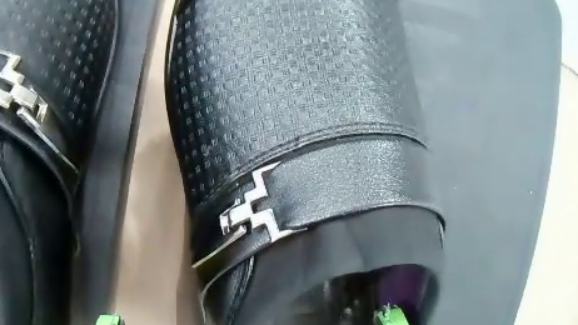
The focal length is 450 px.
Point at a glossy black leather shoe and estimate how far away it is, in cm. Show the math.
Position in the image: (293, 105)
Edge pixels: (185, 188), (427, 175)
Apparent size = sqrt((427 - 185)^2 + (188 - 175)^2) = 242 px
Physical size ≈ 8.1 cm
Depth = focal length * physical size / apparent size = 450 * 8.1 / 242 = 15.1 cm
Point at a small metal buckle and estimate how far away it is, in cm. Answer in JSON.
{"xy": [240, 219], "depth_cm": 13.4}
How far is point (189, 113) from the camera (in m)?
0.16
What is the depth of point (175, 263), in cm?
28.4
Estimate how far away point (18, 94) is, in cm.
11.6
